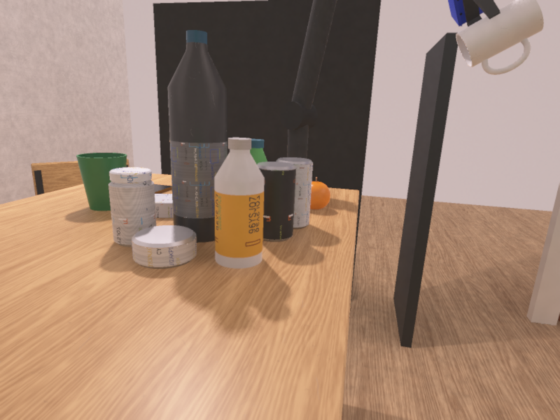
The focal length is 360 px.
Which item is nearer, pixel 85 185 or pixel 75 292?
pixel 75 292

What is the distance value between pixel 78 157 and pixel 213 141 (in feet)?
1.058

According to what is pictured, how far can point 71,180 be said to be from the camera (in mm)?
1723

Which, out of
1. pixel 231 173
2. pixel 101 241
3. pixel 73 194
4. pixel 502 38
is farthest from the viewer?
pixel 73 194

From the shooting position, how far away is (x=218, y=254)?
1.603 ft

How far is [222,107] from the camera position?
1.766 ft

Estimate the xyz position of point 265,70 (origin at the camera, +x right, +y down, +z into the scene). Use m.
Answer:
(-0.046, -0.452, 1.168)

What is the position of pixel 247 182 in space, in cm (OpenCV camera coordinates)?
(-4.1, -3.5, 45.4)

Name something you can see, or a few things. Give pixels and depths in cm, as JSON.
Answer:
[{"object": "jar", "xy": [131, 202], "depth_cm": 51.8}, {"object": "can", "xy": [278, 200], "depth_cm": 56.2}, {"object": "mug", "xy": [501, 35], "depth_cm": 59.6}, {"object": "cup", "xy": [99, 176], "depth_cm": 69.0}]

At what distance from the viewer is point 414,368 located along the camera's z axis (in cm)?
166.0

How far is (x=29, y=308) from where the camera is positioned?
37.0 cm

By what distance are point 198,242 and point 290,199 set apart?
16.0cm

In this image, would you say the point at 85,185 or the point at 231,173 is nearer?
the point at 231,173

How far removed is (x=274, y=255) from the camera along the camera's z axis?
528 mm

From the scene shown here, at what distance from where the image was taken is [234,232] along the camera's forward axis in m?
0.468

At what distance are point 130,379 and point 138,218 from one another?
289 millimetres

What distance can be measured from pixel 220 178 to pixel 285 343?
0.727 ft

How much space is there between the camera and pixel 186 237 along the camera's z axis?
0.488 metres
